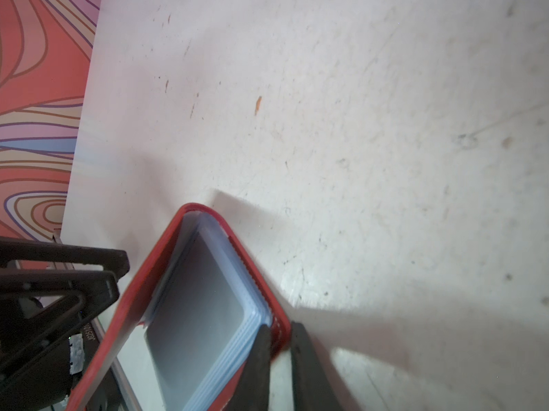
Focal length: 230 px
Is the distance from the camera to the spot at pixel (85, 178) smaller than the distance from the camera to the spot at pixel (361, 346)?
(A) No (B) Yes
A
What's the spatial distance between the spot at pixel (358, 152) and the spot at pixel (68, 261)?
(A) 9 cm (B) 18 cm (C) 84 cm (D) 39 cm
B
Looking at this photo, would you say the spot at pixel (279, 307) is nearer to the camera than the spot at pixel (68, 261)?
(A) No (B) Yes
B
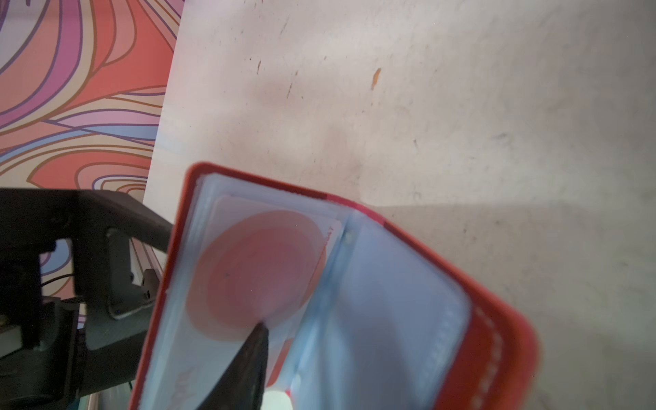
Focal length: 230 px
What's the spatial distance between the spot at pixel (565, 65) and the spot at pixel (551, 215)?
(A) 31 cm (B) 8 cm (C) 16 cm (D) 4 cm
D
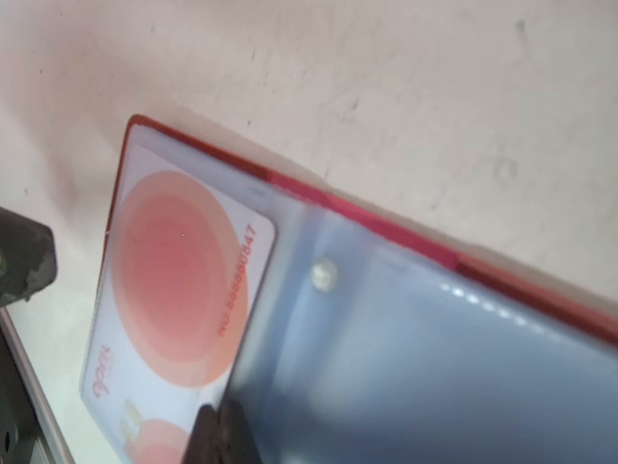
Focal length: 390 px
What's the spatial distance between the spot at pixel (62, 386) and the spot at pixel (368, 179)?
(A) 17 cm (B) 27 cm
A
